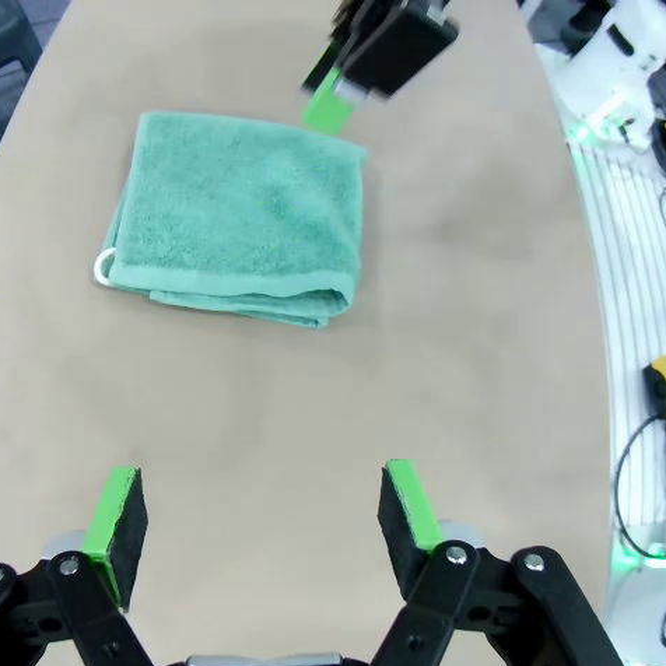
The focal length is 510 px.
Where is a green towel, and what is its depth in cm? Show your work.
Location: (239, 216)
Endpoints: (121, 197), (360, 236)
Apparent size = √((360 - 121)² + (236 - 197)²) = 242 px
Actual size ≈ 19.6 cm
Depth = focal length · actual size / apparent size = 510 · 19.6 / 242 = 41.3 cm
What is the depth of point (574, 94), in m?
0.656
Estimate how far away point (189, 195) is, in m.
0.399
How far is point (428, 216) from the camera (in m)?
0.430
